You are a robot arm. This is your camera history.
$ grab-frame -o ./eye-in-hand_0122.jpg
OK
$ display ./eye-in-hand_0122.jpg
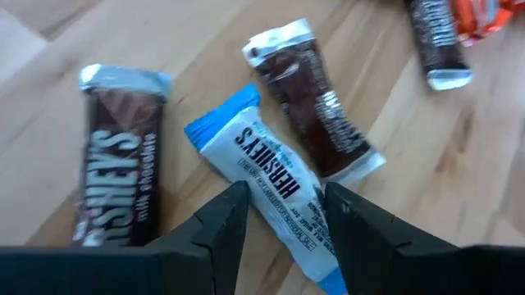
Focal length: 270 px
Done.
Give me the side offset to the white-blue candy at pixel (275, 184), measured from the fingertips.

Left: 0.2 inches.

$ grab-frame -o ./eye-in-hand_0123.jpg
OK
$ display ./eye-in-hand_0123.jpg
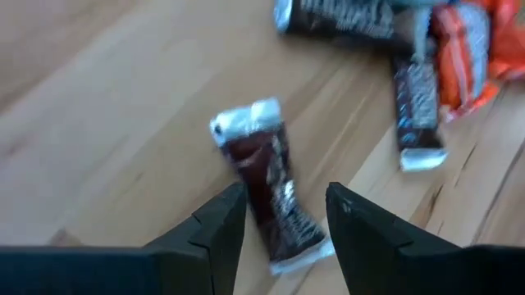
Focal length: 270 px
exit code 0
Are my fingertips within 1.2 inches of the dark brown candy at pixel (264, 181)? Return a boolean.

True

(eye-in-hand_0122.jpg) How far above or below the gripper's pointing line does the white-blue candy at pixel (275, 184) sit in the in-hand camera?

Up: 0.3 inches.

